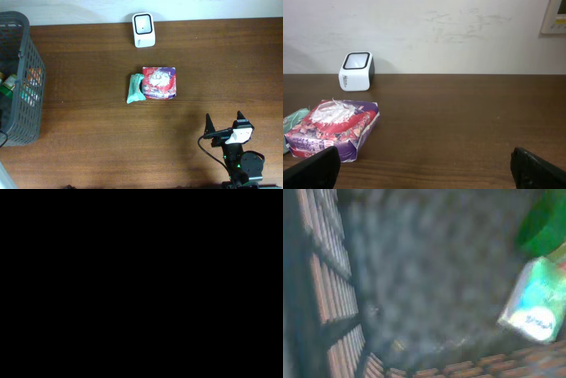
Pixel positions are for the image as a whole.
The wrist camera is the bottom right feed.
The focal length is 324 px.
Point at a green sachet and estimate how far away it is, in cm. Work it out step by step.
Pixel: (537, 299)
Opposite edges: (523, 335), (557, 266)
Apparent span = sqrt((557 - 523)^2 + (335 - 266)^2) = 77 px
Physical span: about 7.9 cm
Depth = focal length * physical span / apparent span = 324 * 7.9 / 77 = 33.2 cm
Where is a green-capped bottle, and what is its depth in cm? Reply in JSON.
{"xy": [557, 222], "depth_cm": 30.3}
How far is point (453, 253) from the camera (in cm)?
34.2
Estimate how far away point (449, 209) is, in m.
0.340
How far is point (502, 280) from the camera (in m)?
0.351
